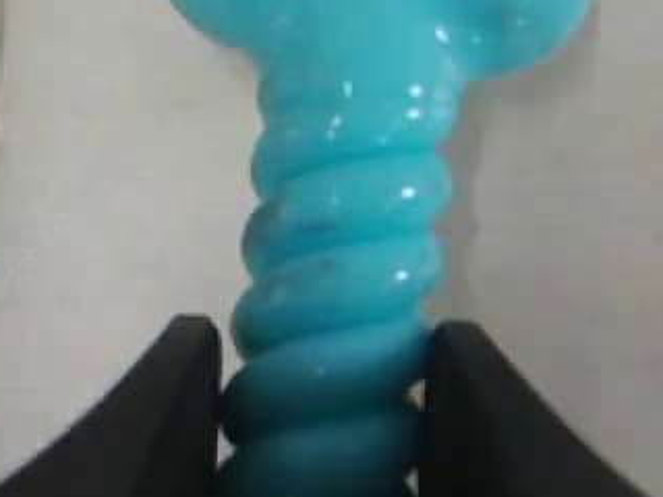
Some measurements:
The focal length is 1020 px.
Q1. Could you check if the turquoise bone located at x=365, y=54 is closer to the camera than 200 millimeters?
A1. yes

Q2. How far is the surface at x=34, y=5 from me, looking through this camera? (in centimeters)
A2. It's about 15.0 centimeters away.

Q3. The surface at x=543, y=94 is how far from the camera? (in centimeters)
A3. 15.1 centimeters, roughly.

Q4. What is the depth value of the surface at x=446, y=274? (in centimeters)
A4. Somewhere near 14.9 centimeters.

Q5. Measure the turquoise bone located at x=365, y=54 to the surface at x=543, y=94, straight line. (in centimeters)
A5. Looks like 4.0 centimeters.

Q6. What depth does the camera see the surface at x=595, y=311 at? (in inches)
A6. Around 5.9 inches.

